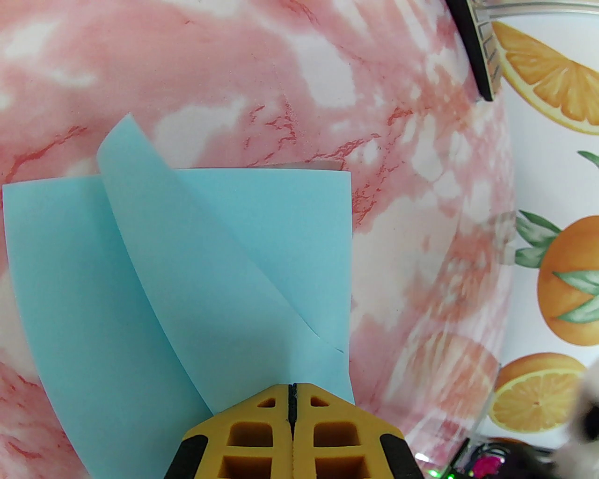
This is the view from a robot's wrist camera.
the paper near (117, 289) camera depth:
2.3 in
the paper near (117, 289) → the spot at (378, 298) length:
3.9 in
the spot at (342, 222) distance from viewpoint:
4.1 in
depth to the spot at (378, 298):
4.9 in
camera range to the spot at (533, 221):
17.1 in
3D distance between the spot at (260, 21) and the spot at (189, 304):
3.2 in
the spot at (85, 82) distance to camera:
1.9 in
